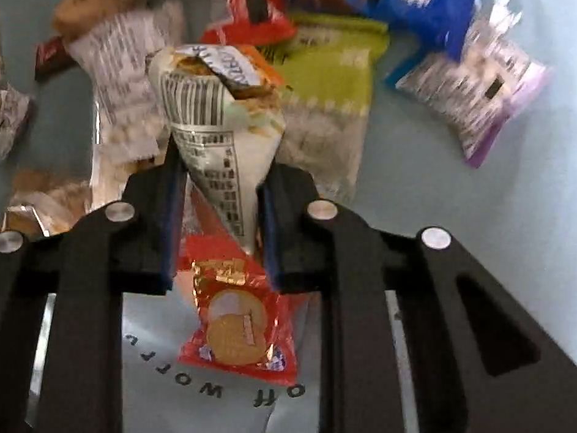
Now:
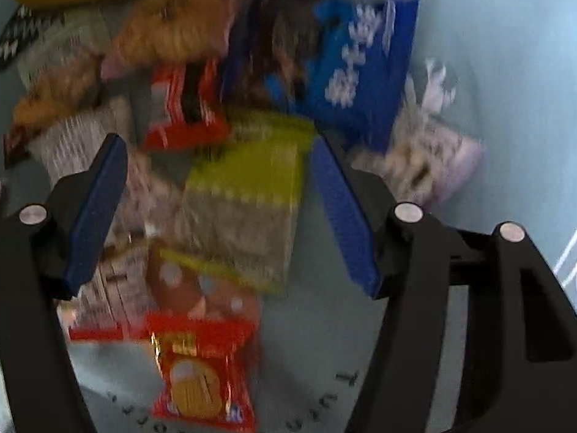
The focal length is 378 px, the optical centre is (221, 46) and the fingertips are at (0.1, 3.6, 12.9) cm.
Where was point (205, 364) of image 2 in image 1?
[253, 296]
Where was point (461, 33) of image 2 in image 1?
out of view
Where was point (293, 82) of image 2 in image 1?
out of view
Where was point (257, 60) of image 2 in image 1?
out of view
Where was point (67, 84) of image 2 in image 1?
out of view
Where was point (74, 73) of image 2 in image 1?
out of view
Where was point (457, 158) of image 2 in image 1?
[526, 77]
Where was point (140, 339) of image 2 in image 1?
[177, 267]
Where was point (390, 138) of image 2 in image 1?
[463, 49]
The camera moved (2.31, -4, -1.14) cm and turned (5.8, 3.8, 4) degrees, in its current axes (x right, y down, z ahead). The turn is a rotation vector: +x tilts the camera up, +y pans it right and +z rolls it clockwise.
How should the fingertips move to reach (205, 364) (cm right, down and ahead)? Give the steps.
Match in image 1: (253, 296)
Lens distortion: too large to triangulate
Depth ≈ 15.2 cm
Right of the camera ≈ -0.9 cm
Down from the camera ≈ 17.5 cm
From the fingertips = (right, down, depth) - fingertips = (-0.9, 17.5, 15.2) - (0.1, 3.6, 12.9) = (-1.0, 13.9, 2.3) cm
Between the fingers? no
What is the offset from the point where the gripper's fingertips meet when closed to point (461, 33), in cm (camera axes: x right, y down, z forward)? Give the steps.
Match in image 1: out of view, so can't triangulate
Depth ≈ 20.7 cm
Right of the camera ≈ 15.4 cm
Down from the camera ≈ -0.8 cm
From the fingertips = (right, down, depth) - fingertips = (15.4, -0.8, 20.7) - (0.1, 3.6, 12.9) = (15.3, -4.4, 7.8) cm
Between the fingers? no
